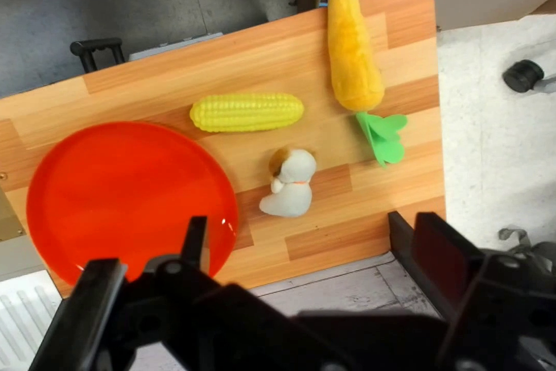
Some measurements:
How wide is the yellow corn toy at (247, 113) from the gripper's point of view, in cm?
Maybe 3.0 cm.
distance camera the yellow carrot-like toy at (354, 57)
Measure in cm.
28.1 cm.
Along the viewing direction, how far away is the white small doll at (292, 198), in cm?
Estimated at 32.8 cm.
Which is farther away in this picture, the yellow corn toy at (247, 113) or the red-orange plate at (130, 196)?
The red-orange plate lies farther out.
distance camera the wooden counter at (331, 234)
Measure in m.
It's 0.379 m away.
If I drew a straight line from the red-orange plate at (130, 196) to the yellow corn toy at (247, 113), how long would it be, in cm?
About 13.6 cm apart.
